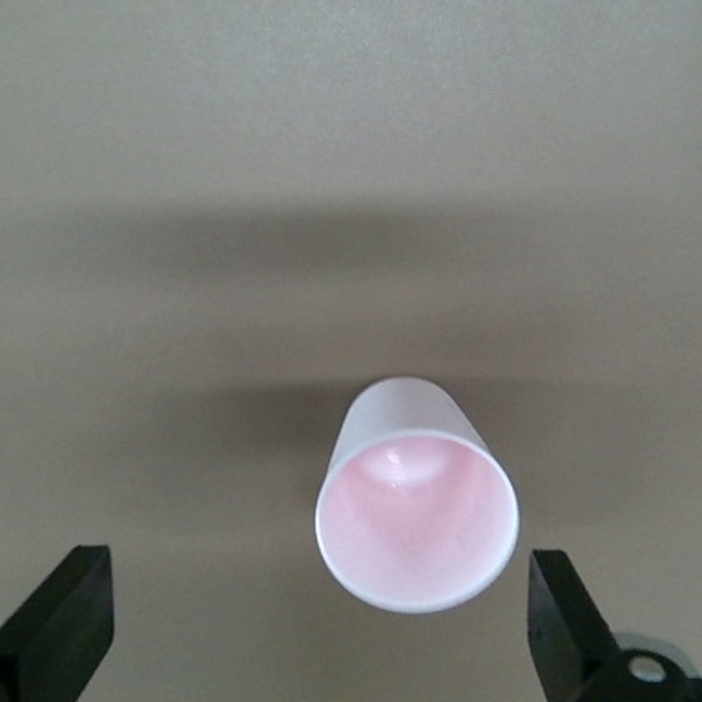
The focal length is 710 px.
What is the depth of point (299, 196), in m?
0.31
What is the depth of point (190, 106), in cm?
29.7
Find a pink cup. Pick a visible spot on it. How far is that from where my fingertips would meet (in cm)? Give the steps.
Where the fingertips would meet: at (324, 565), depth ≈ 16.4 cm
Pink cup: at (429, 485), depth ≈ 33.0 cm
Forward = object depth - fingertip depth = 33.0 - 16.4 = 16.6 cm
Right of the fingertips ≈ 3.9 cm
Down from the fingertips ≈ 2.6 cm
Distance = √(forward² + right² + down²) = √(16.6² + 3.9² + 2.6²) = 17.2 cm
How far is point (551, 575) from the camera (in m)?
0.14
